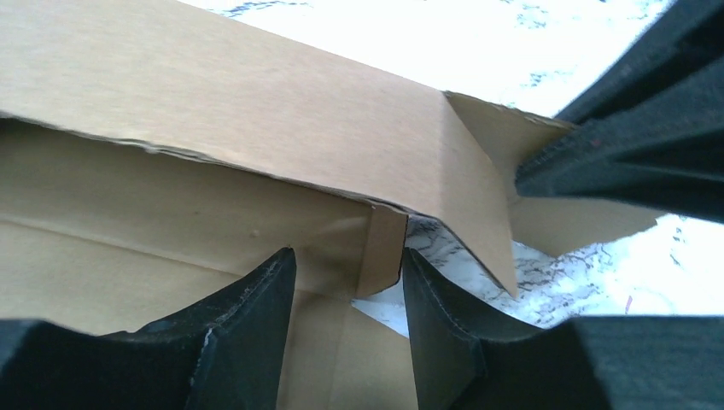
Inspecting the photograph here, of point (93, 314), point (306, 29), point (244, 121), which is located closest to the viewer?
point (244, 121)

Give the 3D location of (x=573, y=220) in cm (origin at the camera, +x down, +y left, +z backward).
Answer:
(0.5, -9.0, -16.0)

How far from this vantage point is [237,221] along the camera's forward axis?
0.552 feet

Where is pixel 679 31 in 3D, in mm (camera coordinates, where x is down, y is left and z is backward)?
(-42, -73, -86)

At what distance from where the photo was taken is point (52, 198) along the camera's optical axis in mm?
160

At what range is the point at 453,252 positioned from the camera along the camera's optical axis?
0.188 meters

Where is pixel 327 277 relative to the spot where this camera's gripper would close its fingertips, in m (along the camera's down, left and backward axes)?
(0.012, 0.010, -0.017)

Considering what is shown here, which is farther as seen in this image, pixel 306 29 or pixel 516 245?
pixel 306 29

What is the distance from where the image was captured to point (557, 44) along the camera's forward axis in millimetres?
294

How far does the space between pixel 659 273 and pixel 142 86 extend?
0.843 feet

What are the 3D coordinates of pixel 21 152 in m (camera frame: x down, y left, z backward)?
(-0.026, 0.157, -0.167)

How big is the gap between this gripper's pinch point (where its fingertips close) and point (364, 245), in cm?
2.7

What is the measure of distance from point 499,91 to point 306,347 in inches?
8.15

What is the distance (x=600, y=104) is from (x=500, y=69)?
17.7cm

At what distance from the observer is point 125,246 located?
15.6cm

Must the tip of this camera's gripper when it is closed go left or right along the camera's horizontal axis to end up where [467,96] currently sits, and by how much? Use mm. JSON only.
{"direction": "right", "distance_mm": 37}

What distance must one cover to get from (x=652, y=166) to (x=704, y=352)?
0.085 meters

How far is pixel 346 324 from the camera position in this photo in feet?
0.523

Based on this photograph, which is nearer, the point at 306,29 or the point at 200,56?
the point at 200,56

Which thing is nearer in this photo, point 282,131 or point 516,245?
point 282,131

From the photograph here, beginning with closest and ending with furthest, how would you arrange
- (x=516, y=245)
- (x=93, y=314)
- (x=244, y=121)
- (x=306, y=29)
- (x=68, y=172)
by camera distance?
1. (x=244, y=121)
2. (x=93, y=314)
3. (x=68, y=172)
4. (x=516, y=245)
5. (x=306, y=29)

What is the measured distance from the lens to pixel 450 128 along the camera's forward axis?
0.343 feet

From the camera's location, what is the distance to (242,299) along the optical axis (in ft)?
0.300

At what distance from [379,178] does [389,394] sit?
10.6 centimetres

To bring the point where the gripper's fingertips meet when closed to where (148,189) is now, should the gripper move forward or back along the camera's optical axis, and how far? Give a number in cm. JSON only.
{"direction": "forward", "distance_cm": 1.9}

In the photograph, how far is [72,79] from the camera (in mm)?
82

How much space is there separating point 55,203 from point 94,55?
10.9 cm
